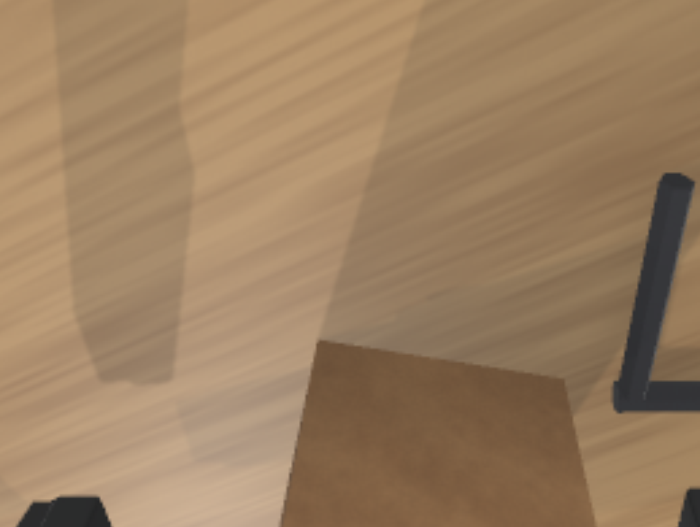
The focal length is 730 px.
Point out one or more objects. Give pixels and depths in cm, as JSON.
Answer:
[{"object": "hex key", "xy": [650, 314], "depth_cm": 10.1}]

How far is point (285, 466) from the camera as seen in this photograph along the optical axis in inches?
5.24

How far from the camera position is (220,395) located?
0.406 ft

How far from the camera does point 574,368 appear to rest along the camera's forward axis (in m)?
0.12

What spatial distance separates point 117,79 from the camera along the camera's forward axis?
0.09 meters

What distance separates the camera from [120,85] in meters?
0.09
